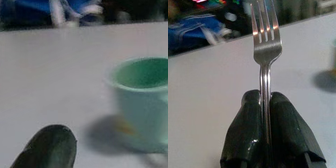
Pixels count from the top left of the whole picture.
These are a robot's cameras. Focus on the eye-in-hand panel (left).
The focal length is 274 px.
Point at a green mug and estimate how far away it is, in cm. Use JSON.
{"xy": [152, 102], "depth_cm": 25.1}
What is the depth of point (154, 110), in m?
0.256
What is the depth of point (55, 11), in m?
0.800
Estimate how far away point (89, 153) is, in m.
0.299
